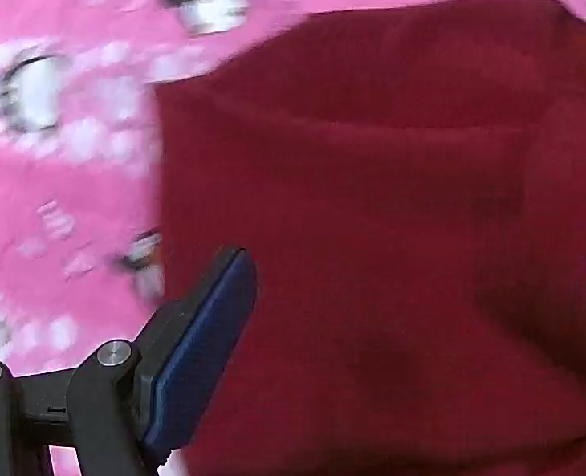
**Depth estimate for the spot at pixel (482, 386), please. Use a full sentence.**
The spot at pixel (482, 386) sits 6.1 inches from the camera.

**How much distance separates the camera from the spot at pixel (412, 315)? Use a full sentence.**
Seen from the camera, the spot at pixel (412, 315) lies at a depth of 6.7 inches.

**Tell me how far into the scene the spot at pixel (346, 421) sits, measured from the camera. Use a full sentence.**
The camera sees the spot at pixel (346, 421) at a depth of 6.3 inches.

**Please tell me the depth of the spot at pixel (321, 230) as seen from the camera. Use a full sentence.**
The camera sees the spot at pixel (321, 230) at a depth of 7.3 inches.

